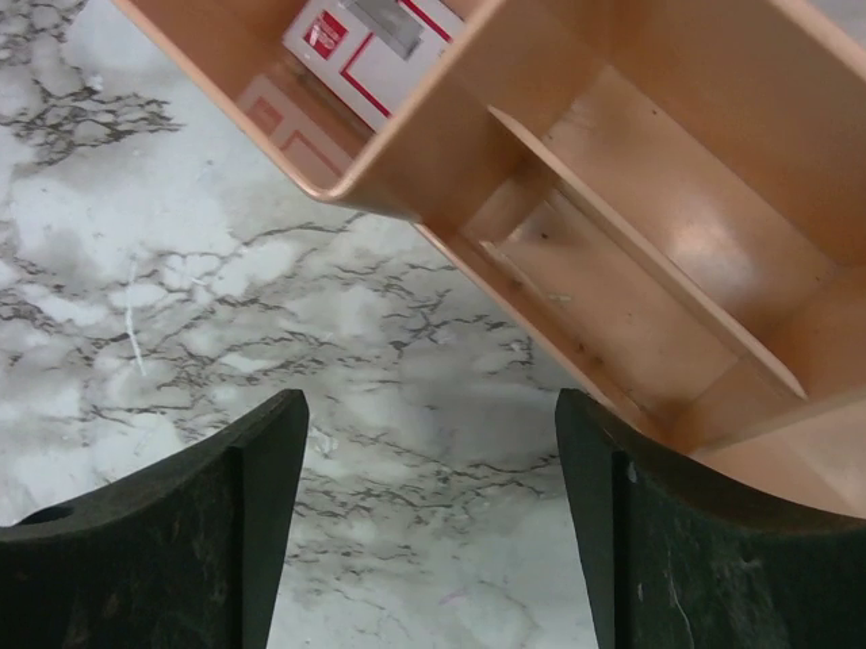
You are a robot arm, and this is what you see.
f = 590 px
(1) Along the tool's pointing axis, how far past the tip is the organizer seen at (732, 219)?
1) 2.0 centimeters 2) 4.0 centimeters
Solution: 2)
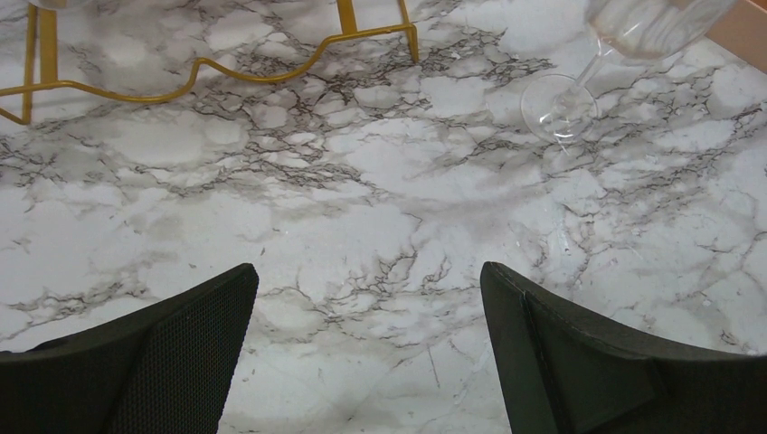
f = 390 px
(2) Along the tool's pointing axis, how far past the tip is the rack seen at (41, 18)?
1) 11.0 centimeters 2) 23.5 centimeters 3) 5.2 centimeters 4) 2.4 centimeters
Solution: 2)
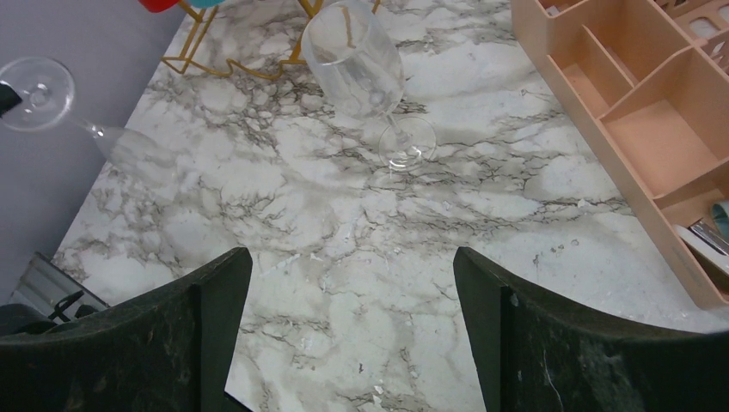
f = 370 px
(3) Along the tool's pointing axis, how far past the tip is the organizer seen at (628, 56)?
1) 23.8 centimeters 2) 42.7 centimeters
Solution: 1)
